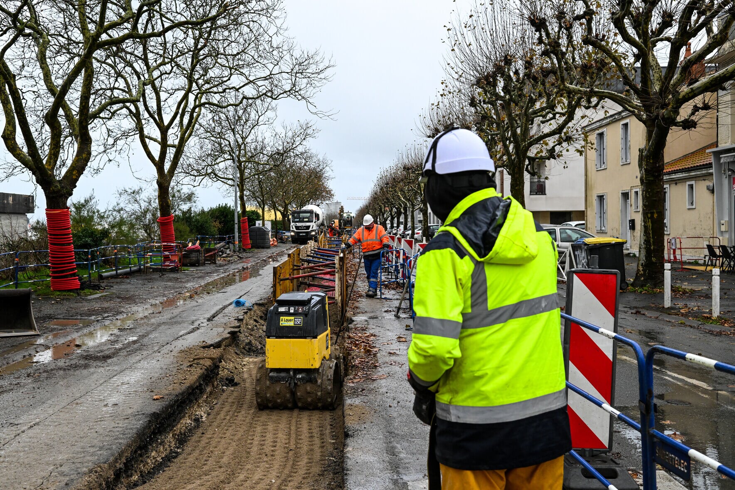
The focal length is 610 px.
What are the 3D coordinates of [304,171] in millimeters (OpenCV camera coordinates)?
(-6998, -8183, 68188)

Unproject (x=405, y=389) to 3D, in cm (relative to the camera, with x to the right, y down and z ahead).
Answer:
(41, 155, 656)

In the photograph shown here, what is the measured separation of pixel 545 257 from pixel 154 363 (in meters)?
6.98

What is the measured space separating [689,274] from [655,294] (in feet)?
20.6

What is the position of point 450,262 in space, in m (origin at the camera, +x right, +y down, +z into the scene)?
(0.30, 0.06, 2.22)

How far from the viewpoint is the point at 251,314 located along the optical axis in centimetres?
1258

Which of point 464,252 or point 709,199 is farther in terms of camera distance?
point 709,199

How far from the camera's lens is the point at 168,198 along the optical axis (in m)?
25.7

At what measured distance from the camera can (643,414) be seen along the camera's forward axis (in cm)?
286

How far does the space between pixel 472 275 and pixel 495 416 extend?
53cm

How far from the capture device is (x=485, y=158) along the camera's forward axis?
248 cm

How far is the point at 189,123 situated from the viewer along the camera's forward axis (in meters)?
26.9

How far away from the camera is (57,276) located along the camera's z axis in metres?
15.7

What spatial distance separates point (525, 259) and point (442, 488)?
0.96m

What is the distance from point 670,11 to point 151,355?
13.4 m

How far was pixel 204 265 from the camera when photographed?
2750 cm

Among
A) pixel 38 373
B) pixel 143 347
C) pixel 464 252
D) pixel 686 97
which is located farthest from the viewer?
pixel 686 97

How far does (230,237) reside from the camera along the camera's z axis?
41.3m

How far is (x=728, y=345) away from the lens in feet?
29.2

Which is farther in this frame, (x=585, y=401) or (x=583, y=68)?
(x=583, y=68)

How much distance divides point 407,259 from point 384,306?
1.97 meters

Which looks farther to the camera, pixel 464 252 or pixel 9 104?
pixel 9 104

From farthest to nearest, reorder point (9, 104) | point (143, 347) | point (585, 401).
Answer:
point (9, 104) > point (143, 347) > point (585, 401)
